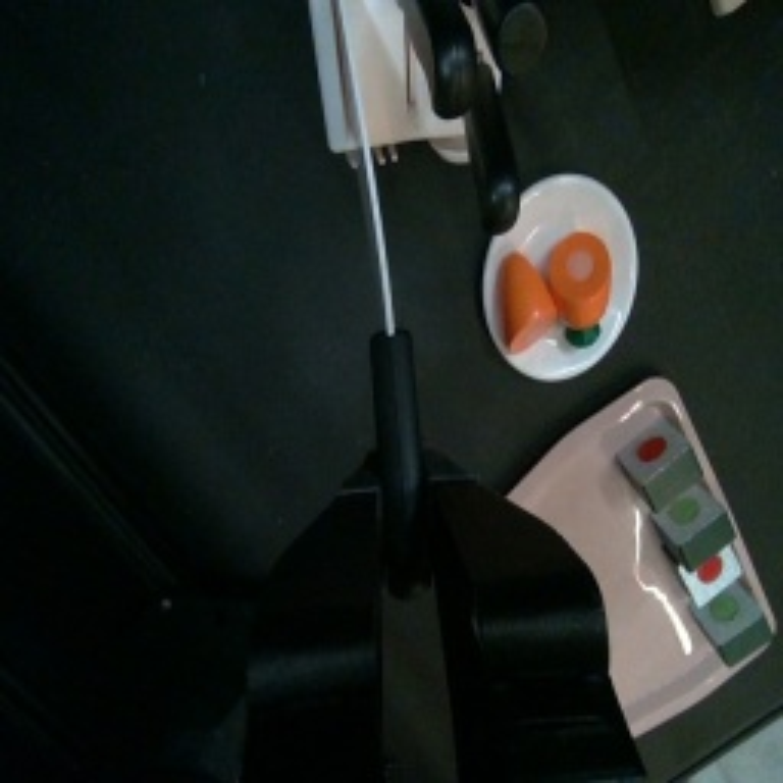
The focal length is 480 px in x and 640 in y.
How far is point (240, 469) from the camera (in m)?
0.34
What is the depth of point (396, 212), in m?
0.30
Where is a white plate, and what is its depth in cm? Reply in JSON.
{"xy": [549, 224], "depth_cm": 29.1}
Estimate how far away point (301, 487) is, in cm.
34.8
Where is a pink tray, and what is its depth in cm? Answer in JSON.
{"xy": [622, 536], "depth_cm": 35.3}
